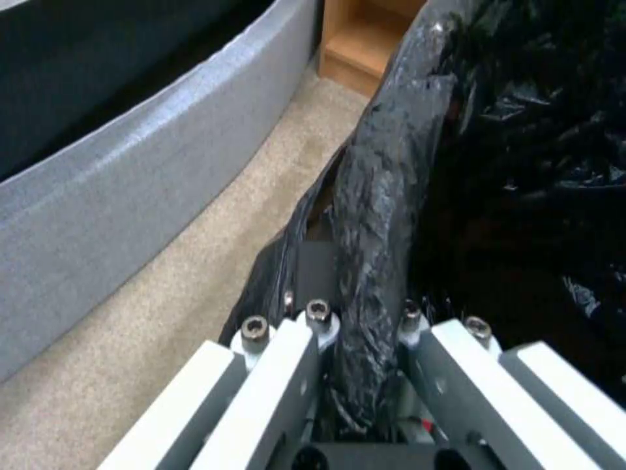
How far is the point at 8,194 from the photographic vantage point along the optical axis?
35.1cm

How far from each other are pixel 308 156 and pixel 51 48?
46.0cm

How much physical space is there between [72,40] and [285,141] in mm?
426

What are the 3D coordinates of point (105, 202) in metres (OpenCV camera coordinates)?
(-0.280, -0.032, 0.426)

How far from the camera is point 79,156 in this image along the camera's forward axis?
1.291ft

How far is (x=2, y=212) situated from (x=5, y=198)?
13 mm

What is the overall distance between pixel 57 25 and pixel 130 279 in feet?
0.942

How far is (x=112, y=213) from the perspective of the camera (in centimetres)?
44.1

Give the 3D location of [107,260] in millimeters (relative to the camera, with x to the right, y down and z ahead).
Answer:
(-303, 28, 464)

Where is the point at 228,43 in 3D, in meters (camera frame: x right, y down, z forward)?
(-0.149, -0.251, 0.555)

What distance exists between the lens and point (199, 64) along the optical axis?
515 millimetres

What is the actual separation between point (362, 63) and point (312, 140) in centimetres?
21.7

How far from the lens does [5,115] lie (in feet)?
1.081

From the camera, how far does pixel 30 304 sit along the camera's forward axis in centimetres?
39.9

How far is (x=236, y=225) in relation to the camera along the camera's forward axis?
59.4 centimetres

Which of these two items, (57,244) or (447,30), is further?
(57,244)

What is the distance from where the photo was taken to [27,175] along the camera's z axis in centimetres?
36.4

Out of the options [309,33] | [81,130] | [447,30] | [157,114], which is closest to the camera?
[447,30]

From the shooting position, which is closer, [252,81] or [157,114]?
[157,114]

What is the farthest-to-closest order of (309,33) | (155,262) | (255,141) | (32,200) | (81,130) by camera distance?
(309,33) > (255,141) > (155,262) > (81,130) > (32,200)

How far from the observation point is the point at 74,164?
1.276 ft

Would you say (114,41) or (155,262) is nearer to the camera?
(114,41)

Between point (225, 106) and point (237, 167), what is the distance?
0.114m
